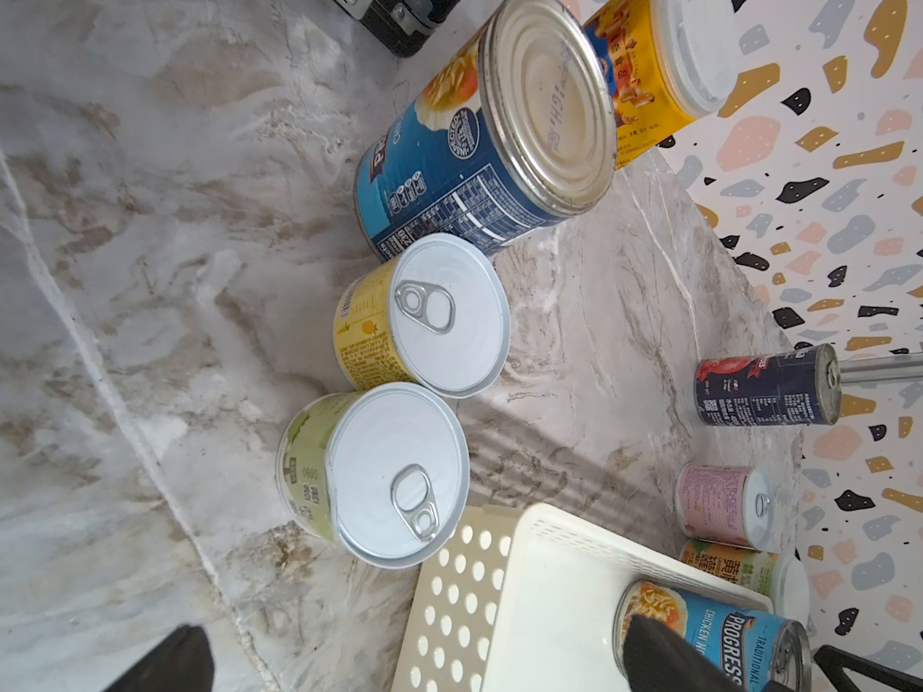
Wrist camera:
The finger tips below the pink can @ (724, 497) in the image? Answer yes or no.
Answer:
yes
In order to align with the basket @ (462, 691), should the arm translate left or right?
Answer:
right
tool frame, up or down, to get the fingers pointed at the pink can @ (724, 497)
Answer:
down
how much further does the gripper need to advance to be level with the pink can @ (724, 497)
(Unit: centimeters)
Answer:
26.8 centimetres
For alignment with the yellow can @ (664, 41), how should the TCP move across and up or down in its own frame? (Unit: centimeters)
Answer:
10.6 centimetres to the right, then 13.2 centimetres up
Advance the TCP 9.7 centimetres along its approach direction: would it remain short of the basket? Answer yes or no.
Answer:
no
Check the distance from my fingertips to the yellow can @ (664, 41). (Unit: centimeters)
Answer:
23.9 centimetres
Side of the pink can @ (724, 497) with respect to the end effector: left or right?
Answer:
right
